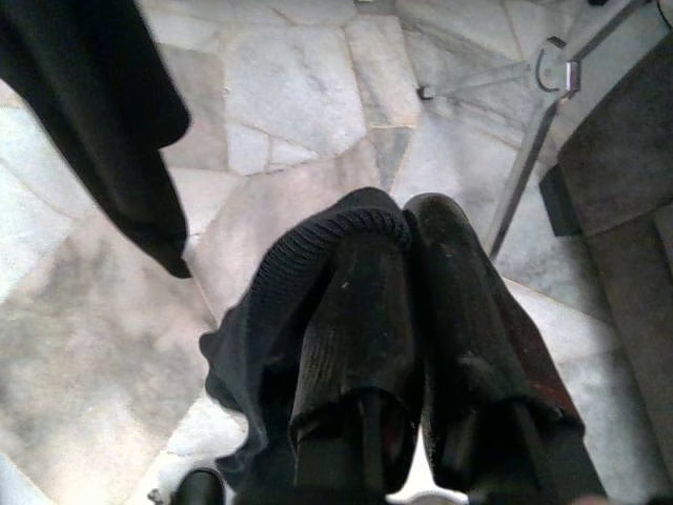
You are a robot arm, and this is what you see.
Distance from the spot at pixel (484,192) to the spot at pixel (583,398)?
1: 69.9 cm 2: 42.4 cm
2: 42.4 cm

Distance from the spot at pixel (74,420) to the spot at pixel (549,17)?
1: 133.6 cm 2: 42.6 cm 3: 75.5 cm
1: 133.6 cm

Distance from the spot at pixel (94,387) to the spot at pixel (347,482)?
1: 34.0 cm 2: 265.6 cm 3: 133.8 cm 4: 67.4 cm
4: 67.4 cm

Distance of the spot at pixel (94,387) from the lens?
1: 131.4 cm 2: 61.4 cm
2: 61.4 cm

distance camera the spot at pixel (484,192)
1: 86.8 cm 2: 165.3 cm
1: 86.8 cm

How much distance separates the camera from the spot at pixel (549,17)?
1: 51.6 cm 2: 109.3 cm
2: 109.3 cm

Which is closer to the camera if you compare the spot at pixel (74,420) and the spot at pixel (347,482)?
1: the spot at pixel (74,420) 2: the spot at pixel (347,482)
2: the spot at pixel (347,482)

